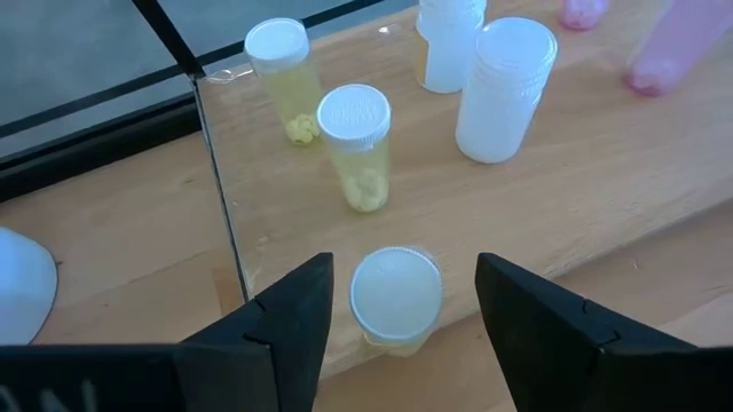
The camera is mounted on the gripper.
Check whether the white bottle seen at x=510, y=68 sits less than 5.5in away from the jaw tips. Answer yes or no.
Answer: Yes
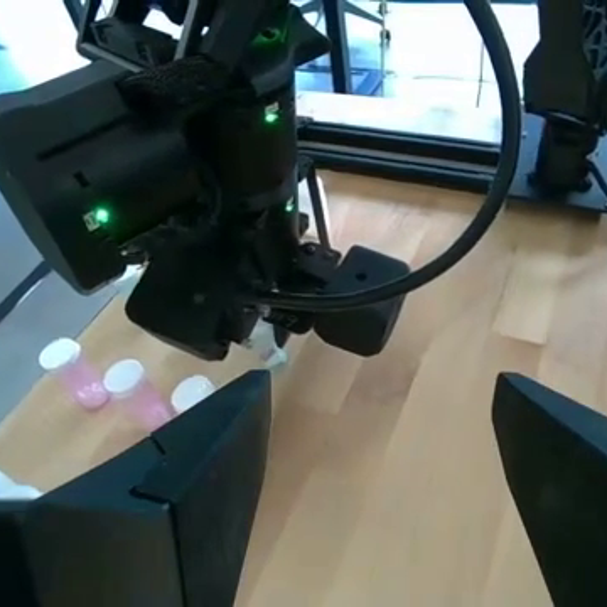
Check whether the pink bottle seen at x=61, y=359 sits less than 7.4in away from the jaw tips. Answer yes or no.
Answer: No
